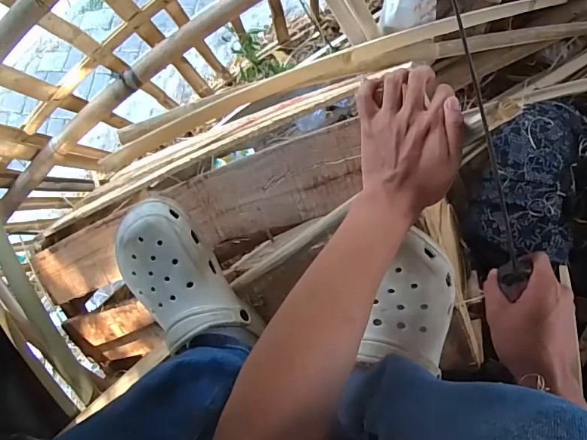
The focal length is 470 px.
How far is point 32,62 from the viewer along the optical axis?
1.882 metres

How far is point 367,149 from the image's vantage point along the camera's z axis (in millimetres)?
411

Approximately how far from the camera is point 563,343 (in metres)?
0.332

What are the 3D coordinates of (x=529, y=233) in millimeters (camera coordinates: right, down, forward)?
(308, 17, 556)

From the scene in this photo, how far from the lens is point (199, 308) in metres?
0.468

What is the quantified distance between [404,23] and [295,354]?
1.862ft

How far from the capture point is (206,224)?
52.5 centimetres

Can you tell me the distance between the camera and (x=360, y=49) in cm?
67.2

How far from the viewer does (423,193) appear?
15.27 inches

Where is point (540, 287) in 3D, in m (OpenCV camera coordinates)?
(0.203, 0.057, 0.345)

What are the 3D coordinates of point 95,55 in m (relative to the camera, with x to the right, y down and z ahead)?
(-0.314, -0.240, 0.629)

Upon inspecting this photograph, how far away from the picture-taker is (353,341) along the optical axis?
30.4 cm

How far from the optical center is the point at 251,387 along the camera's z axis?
0.852 ft
